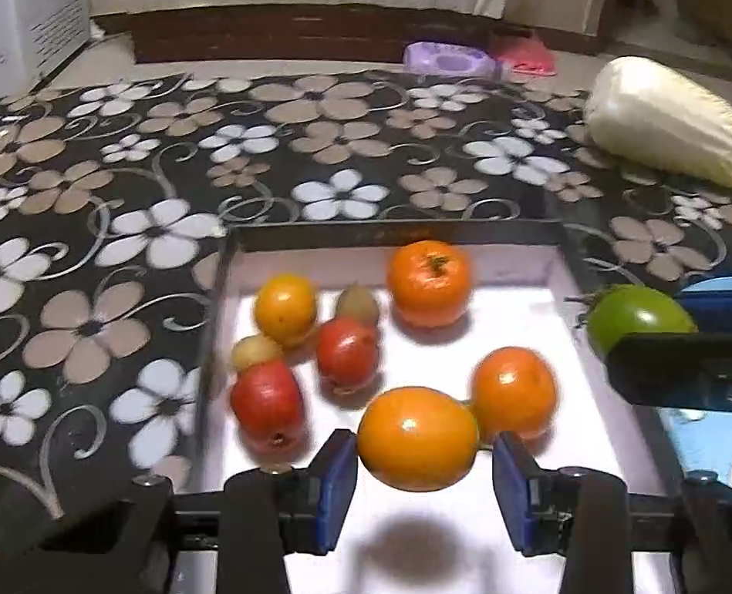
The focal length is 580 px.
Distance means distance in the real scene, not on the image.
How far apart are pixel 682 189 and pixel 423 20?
56.55 inches

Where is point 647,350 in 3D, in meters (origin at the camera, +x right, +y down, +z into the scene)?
(0.066, 0.012, 0.125)

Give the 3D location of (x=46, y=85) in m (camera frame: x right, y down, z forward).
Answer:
(-1.081, -0.703, 1.620)

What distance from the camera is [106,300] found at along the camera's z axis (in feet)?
0.968

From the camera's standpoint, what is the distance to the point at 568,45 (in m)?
2.032

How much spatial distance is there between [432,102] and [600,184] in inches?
6.70

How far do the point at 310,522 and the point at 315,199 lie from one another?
0.945 ft

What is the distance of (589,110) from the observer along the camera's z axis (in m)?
0.432

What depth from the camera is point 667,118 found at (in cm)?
38.9

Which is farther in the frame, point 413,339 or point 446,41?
point 446,41

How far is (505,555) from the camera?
0.657 feet

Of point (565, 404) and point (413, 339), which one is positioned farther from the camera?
point (413, 339)

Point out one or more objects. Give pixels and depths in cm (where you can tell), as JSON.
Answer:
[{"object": "orange fruit", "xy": [417, 437], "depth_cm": 14.7}, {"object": "cabbage", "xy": [686, 141], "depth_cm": 39.6}, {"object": "tray", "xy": [612, 413]}, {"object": "floral cloth", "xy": [42, 259], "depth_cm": 31.8}]

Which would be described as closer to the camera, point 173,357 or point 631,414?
point 631,414

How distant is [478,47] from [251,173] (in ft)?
5.066

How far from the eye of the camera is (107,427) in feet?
0.781

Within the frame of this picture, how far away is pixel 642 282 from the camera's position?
32.9 cm

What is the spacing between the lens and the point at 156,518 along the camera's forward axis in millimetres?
85
